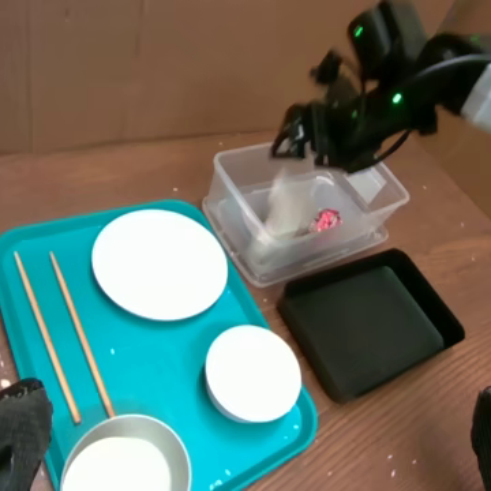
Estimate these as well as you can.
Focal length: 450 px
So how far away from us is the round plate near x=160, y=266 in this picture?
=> Approx. 62.8 centimeters.
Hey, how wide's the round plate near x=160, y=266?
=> Approx. 18.4 centimeters.
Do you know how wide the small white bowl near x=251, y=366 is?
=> Approx. 11.8 centimeters.
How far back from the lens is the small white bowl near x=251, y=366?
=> Approx. 55.2 centimeters.
